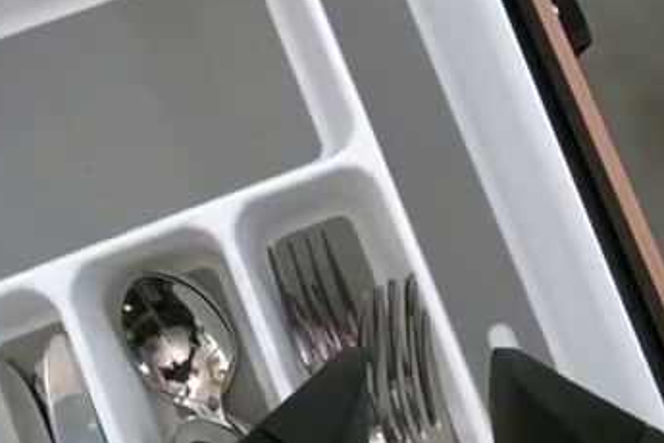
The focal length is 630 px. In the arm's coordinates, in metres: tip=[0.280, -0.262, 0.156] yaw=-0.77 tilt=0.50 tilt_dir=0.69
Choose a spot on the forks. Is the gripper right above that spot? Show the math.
Forks: pixel (403, 347)
Where the gripper would land: (375, 370)
Offset right in the picture ≈ 0.009 m
Offset up in the picture ≈ 0.010 m
Picture right, in the arm's axes = (cos(yaw), sin(yaw)) = (cos(-0.77), sin(-0.77)) = (0.718, -0.696)
Picture up, in the arm's axes = (-sin(yaw), cos(yaw)) = (0.696, 0.718)
Move = offset right × picture right + offset up × picture up = 0.009 × (0.718, -0.696) + 0.010 × (0.696, 0.718) = (0.013, 0.001) m
New position = tip + move = (0.280, -0.262) + (0.013, 0.001) = (0.293, -0.261) m
Length of the move = √(0.013² + 0.001²) = 0.013 m
Lined up (within 0.02 m)? 0.013 < 0.02, so yes
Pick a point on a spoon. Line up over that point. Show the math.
Spoon: pixel (174, 347)
Where the gripper would land: (375, 370)
Offset right in the picture ≈ -0.076 m
Offset up in the picture ≈ 0.009 m
Picture right, in the arm's axes = (cos(yaw), sin(yaw)) = (cos(-0.77), sin(-0.77)) = (0.718, -0.696)
Picture up, in the arm's axes = (-sin(yaw), cos(yaw)) = (0.696, 0.718)
Move = offset right × picture right + offset up × picture up = -0.076 × (0.718, -0.696) + 0.009 × (0.696, 0.718) = (-0.048, 0.059) m
New position = tip + move = (0.280, -0.262) + (-0.048, 0.059) = (0.232, -0.203) m
Length of the move = √((-0.048)² + 0.059²) = 0.076 m
Lined up before moving (within 0.02 m)? 0.076 ≥ 0.02, so no
